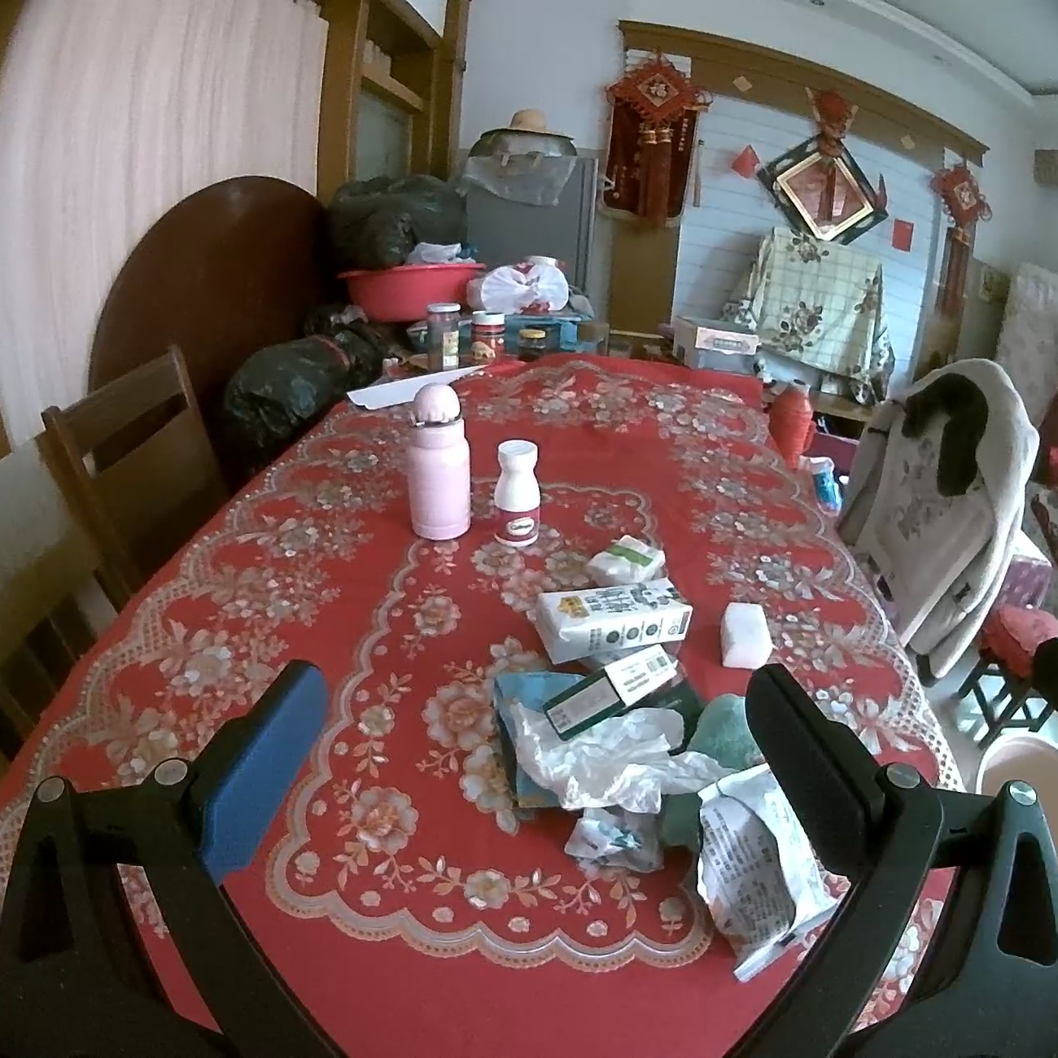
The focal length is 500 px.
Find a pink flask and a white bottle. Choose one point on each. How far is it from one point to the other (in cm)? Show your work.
Pink flask: at (437, 439), depth ~ 48.3 cm
White bottle: at (518, 490), depth ~ 51.0 cm
Gap in the image plane ~ 9.4 cm
Depth gap = 51.0 - 48.3 = 2.7 cm
Straight-line distance = sqrt(gap in the image plane**2 + depth gap**2) = sqrt(9.4**2 + 2.7**2) = 9.8 cm
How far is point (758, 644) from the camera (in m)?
0.391
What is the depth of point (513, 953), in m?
0.207
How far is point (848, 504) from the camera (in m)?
1.120
